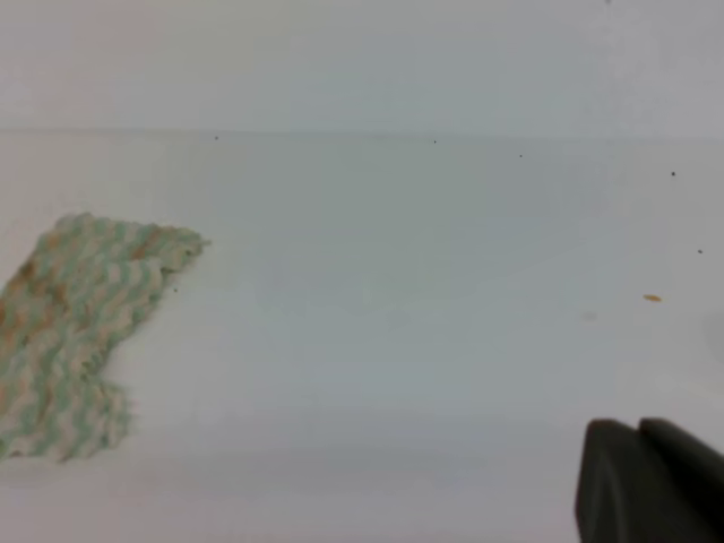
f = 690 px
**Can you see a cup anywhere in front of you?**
No, there's no cup in view.

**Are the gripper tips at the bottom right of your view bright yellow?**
No, they're dark, almost black.

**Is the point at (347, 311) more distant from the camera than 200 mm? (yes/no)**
Yes.

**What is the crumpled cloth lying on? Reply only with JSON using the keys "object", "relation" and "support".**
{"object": "crumpled cloth", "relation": "on", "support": "white surface"}

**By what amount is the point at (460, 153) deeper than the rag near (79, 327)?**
149 mm.

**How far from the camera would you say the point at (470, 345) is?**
353 mm.

